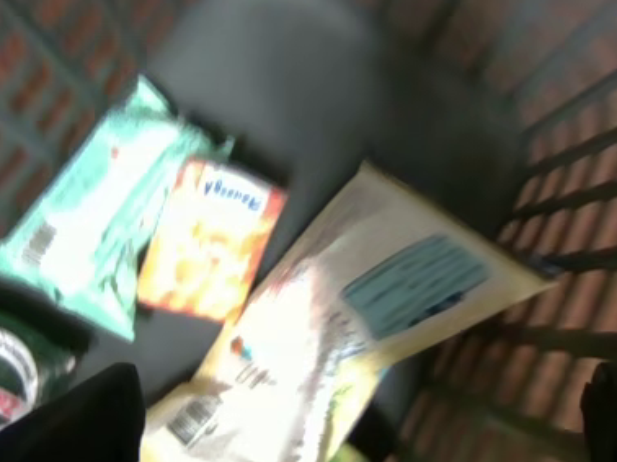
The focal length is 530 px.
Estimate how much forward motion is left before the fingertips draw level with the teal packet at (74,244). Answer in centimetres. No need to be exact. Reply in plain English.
Only counting the approach direction, the teal packet at (74,244) is forward of the fingertip plane by 15cm.

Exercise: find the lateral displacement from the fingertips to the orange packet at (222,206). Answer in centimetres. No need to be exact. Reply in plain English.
The lateral move that lines the hand up with the orange packet at (222,206) is 7cm to the left.

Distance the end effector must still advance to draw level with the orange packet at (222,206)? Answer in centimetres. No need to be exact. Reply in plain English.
In the gripper's forward direction, the gap from the tips to the orange packet at (222,206) measures 17cm.

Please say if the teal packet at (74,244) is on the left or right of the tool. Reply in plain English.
Relative to my fingers, the teal packet at (74,244) is on my left.

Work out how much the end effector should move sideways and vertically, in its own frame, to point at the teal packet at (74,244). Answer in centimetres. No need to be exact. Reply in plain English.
The alignment correction needed for the teal packet at (74,244) in the end effector's frame is 14cm to the left and 6cm down.

